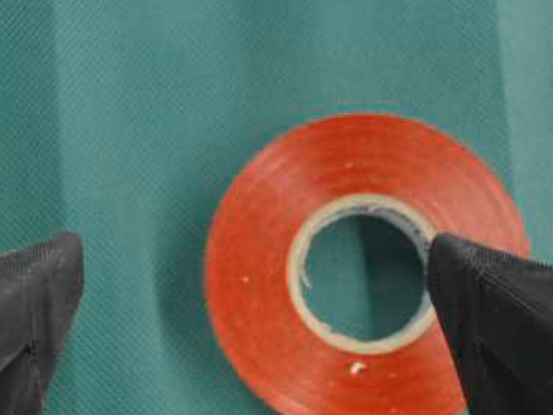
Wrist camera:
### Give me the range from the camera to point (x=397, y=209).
23.0 cm.

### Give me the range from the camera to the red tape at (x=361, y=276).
24.5 cm.

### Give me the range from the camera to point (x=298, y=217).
22.9 cm.

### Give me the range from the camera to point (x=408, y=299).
24.4 cm.

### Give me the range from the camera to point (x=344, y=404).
22.2 cm.

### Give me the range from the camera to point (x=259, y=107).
25.0 cm.

